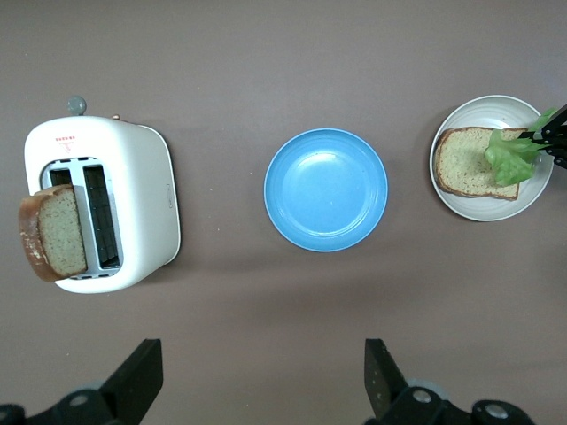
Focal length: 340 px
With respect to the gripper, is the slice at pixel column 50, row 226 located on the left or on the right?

left

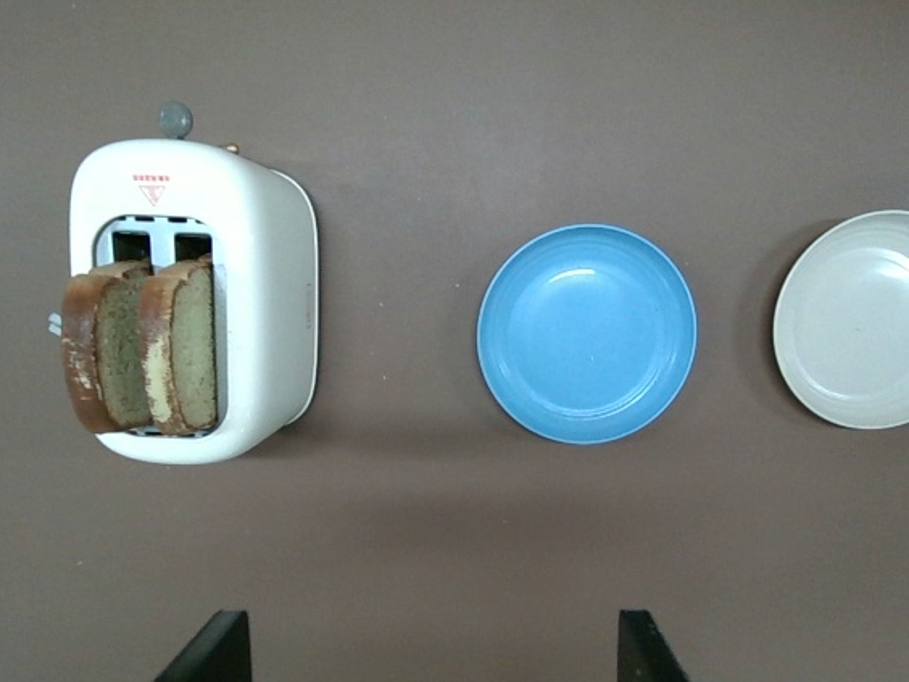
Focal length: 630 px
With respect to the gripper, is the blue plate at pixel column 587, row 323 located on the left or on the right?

right

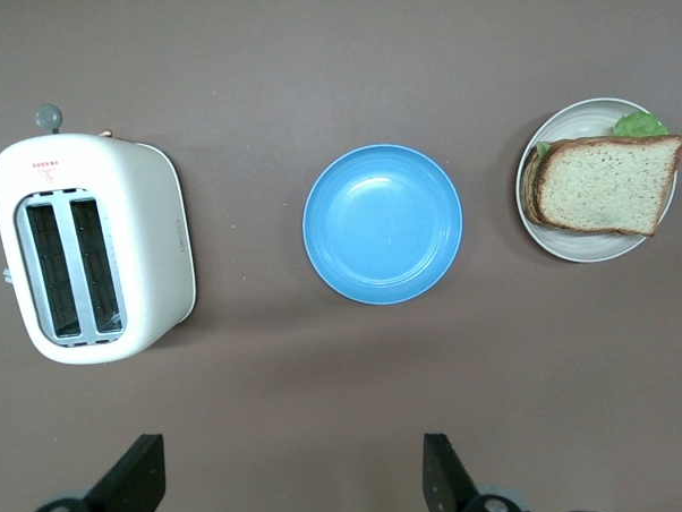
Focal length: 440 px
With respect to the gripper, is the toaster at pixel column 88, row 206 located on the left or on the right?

left

